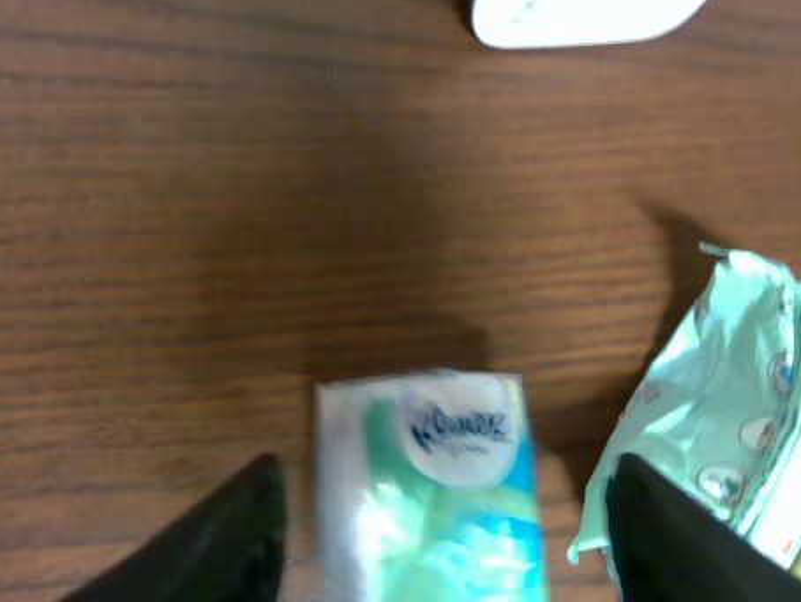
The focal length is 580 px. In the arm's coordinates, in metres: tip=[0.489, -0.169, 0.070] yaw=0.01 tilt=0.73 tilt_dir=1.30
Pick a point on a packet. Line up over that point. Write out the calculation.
Packet: at (431, 537)
Spot straight below the gripper: (393, 469)
Gap right in the image ~ 0.010 m
Gap up in the image ~ -0.016 m
Image right, in the arm's axes = (cos(yaw), sin(yaw)) = (cos(0.01), sin(0.01)) = (1.000, 0.010)
Image up, in the arm's axes = (-sin(yaw), cos(yaw)) = (-0.010, 1.000)
Move = gap right * image right + gap up * image up = 0.010 * (1.000, 0.010) + (-0.016) * (-0.010, 1.000) = (0.010, -0.016) m
Goal = tip + move = (0.489, -0.169) + (0.010, -0.016) = (0.499, -0.185) m
Distance to move = sqrt(0.010**2 + (-0.016)**2) = 0.019 m
Lined up already (within 0.02 m)? 0.019 < 0.02, so yes
